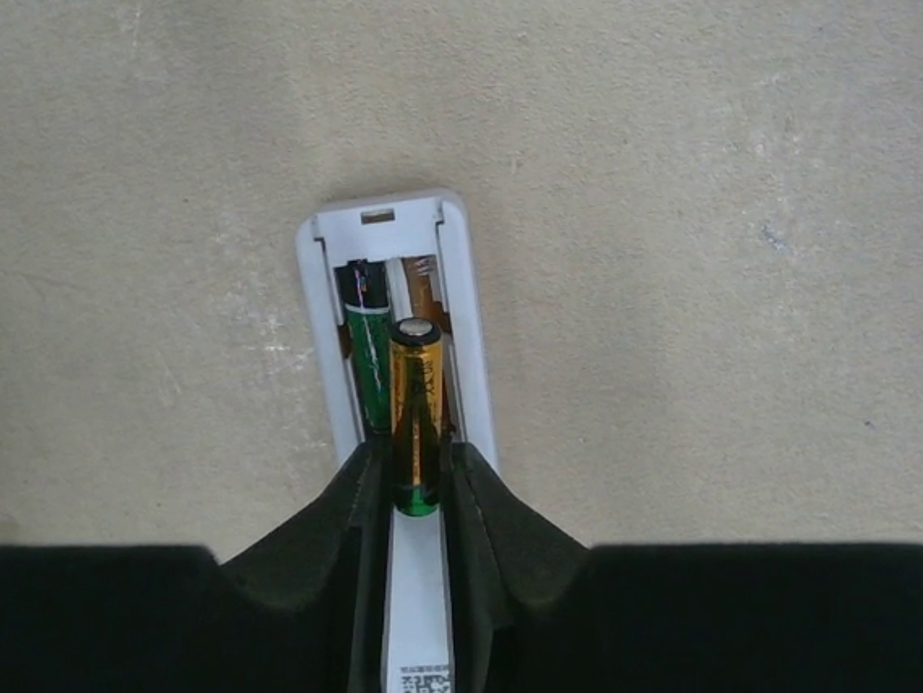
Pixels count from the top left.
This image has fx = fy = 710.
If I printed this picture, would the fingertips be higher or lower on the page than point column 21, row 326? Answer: lower
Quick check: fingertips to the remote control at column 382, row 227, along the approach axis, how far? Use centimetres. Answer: 2.8
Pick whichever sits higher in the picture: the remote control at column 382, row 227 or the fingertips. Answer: the remote control at column 382, row 227
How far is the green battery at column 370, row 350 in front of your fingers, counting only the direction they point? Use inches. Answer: 0.6
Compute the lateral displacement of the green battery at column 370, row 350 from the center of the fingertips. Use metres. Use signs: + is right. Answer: -0.010
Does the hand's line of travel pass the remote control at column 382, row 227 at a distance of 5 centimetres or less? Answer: yes
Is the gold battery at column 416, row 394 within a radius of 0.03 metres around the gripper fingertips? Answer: yes
